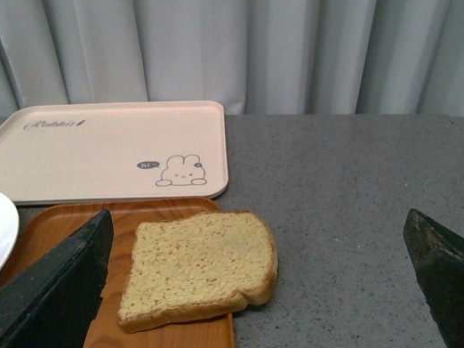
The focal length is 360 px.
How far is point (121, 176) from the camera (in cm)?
49.2
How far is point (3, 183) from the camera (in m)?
0.48
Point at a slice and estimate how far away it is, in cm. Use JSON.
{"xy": [203, 265], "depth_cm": 32.8}
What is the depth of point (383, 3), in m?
0.59
